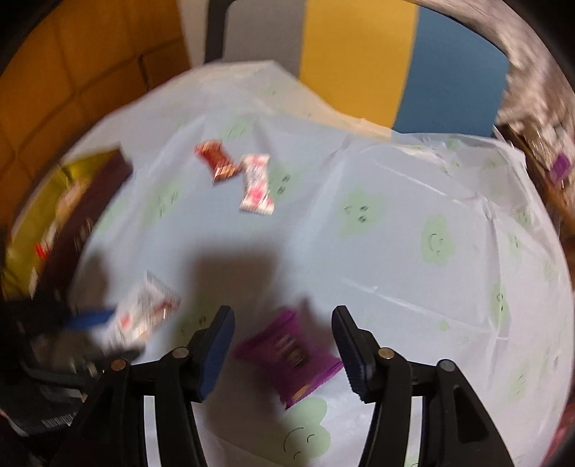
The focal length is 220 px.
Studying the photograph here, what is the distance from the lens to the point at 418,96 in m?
0.501

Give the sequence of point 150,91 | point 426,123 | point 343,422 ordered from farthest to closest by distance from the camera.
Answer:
1. point 150,91
2. point 426,123
3. point 343,422

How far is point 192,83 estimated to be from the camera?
0.494 meters

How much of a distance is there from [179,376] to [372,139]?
1.170 feet

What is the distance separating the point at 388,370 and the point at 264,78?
755mm

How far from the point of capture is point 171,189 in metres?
0.236

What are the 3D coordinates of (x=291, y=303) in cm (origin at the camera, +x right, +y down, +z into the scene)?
(0.8, 4.3, 17.6)

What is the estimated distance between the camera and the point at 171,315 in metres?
0.169

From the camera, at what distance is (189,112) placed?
0.352 meters

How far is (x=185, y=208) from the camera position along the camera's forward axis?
224mm

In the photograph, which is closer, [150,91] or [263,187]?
[263,187]

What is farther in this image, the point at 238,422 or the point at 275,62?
the point at 275,62

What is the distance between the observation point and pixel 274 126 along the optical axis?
0.291 metres

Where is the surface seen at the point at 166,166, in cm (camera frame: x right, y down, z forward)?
(-15.8, -11.5, 25.6)

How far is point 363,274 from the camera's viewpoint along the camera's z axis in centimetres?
18.8

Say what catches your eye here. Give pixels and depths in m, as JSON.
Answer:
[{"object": "purple packet", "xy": [287, 354], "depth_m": 0.141}, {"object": "tablecloth", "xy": [395, 252], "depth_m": 0.198}]

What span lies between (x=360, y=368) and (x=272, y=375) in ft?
0.306

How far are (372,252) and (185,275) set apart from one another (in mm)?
177
